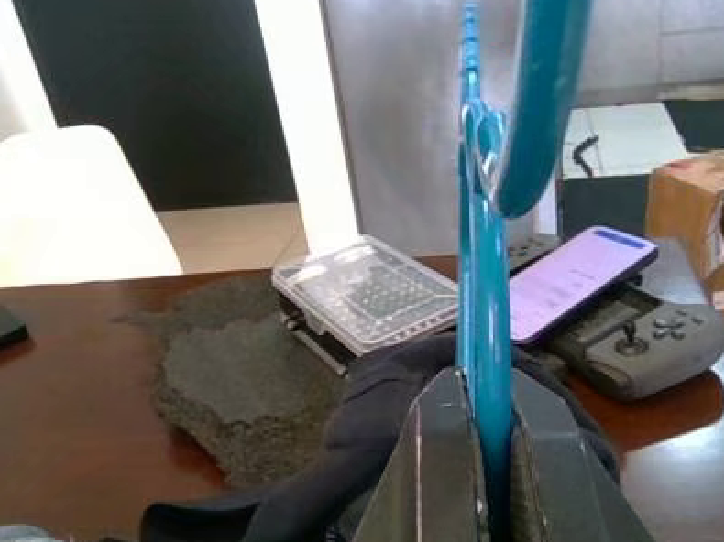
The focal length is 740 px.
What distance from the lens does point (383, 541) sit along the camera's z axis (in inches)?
2.89

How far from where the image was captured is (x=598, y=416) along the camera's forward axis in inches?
18.05

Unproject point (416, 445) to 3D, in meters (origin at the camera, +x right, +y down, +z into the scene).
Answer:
(0.006, 0.020, 0.082)

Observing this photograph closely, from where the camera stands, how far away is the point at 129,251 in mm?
1276

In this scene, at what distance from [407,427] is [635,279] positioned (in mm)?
521

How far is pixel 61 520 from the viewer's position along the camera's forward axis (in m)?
0.46

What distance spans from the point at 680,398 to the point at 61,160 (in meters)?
1.09

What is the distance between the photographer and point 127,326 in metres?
0.69

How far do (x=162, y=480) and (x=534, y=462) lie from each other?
0.44 m

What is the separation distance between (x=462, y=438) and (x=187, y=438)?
1.525 feet

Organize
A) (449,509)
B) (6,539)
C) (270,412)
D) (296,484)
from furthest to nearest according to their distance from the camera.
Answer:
(270,412), (6,539), (296,484), (449,509)

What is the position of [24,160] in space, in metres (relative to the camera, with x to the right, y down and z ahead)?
(-0.553, -0.182, 1.266)

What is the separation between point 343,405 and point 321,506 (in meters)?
0.05

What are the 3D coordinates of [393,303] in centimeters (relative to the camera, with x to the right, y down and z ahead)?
(2.2, 2.2, 50.7)

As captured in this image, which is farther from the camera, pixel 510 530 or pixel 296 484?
pixel 296 484

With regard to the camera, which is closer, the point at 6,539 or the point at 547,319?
the point at 6,539

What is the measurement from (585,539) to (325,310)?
17.78 inches

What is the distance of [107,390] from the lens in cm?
59.6

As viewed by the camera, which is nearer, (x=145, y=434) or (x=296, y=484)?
(x=296, y=484)

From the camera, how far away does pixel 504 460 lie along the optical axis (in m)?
0.09

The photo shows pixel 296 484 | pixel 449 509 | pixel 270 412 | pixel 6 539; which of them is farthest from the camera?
pixel 270 412

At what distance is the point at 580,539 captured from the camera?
6.8 cm

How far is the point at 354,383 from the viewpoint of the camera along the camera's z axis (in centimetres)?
27.8
